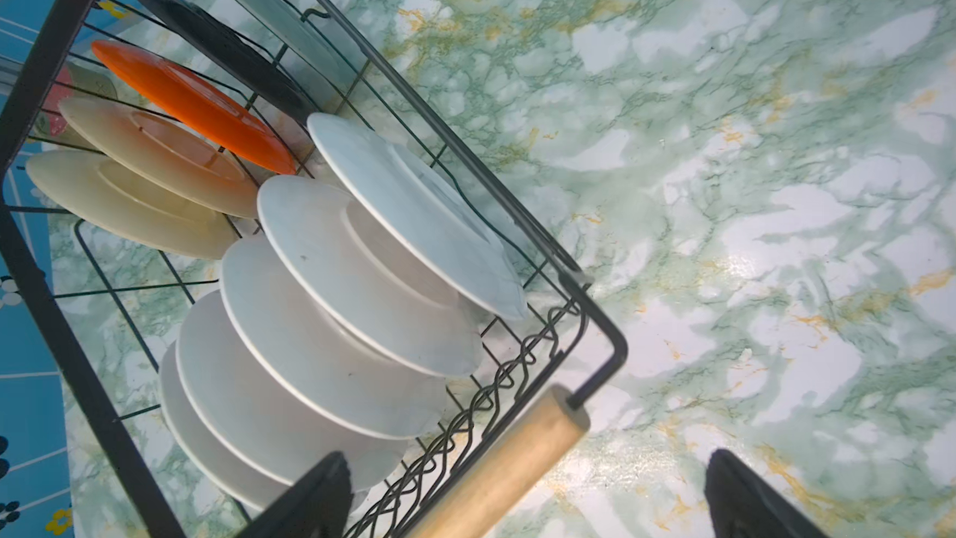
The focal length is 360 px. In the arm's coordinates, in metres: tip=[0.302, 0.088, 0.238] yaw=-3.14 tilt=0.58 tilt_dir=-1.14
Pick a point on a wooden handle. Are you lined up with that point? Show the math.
Wooden handle: at (491, 481)
Spot straight below the gripper: (592, 340)
Error right in the image ≈ -0.023 m
Error up in the image ≈ -0.025 m
Image right, in the arm's axes = (cos(yaw), sin(yaw)) = (cos(-3.14), sin(-3.14)) = (-1.000, -0.002)
Image up, in the arm's axes = (-sin(yaw), cos(yaw)) = (0.002, -1.000)
Move = error right × image right + error up × image up = -0.023 × (-1.000, -0.002) + (-0.025) × (0.002, -1.000) = (0.023, 0.025) m
Goal = tip + move = (0.302, 0.088) + (0.023, 0.025) = (0.325, 0.113) m
Length of the move = √(0.023² + 0.025²) = 0.034 m
Lined up (within 0.02 m)? 0.034 ≥ 0.02, so no
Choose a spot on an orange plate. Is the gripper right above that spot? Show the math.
Orange plate: at (189, 98)
Spot straight below the gripper: (592, 340)
Error right in the image ≈ -0.271 m
Error up in the image ≈ 0.167 m
Image right, in the arm's axes = (cos(yaw), sin(yaw)) = (cos(-3.14), sin(-3.14)) = (-1.000, -0.002)
Image up, in the arm's axes = (-sin(yaw), cos(yaw)) = (0.002, -1.000)
Move = error right × image right + error up × image up = -0.271 × (-1.000, -0.002) + 0.167 × (0.002, -1.000) = (0.271, -0.166) m
Goal = tip + move = (0.302, 0.088) + (0.271, -0.166) = (0.573, -0.078) m
Length of the move = √(0.271² + (-0.166)²) = 0.318 m
Lined up (within 0.02 m)? 0.318 ≥ 0.02, so no
